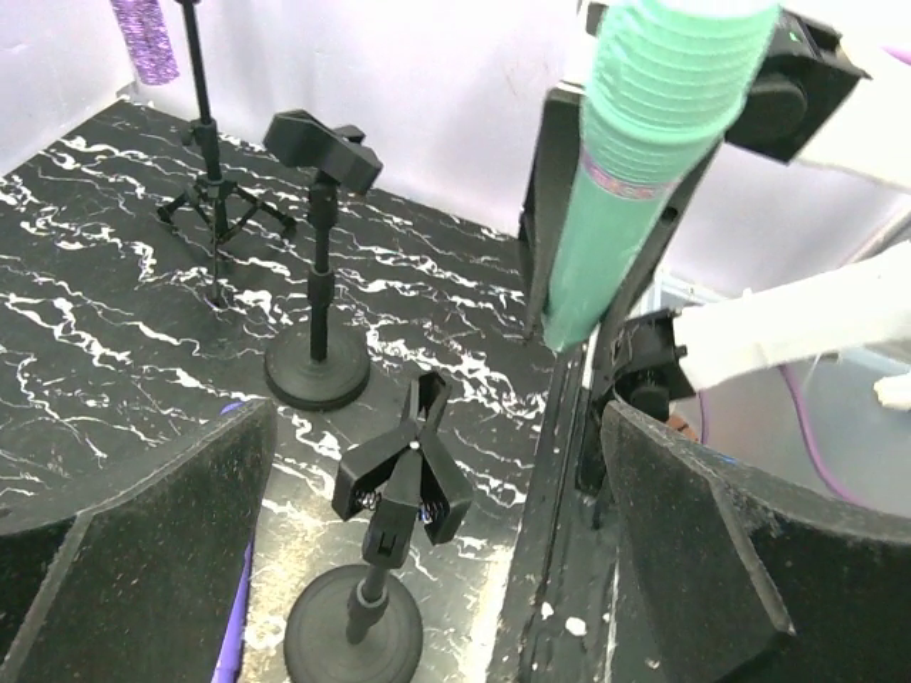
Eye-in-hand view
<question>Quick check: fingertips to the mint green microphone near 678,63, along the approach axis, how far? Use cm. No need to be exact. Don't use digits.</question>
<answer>six centimetres</answer>
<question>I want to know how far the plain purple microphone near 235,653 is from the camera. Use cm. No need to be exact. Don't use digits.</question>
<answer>forty-one centimetres</answer>
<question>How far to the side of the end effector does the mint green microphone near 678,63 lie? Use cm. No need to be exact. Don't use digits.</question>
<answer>right: six centimetres</answer>
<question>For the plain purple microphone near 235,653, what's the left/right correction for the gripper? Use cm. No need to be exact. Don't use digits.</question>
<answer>left: fifteen centimetres</answer>
